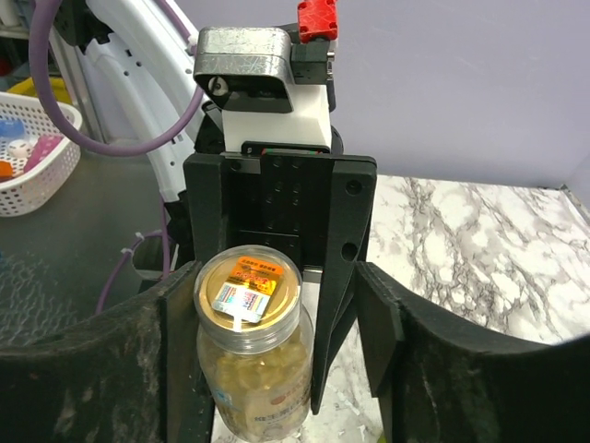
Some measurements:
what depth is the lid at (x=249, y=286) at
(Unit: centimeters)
The depth is 13.1 cm.

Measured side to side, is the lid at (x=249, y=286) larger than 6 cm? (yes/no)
No.

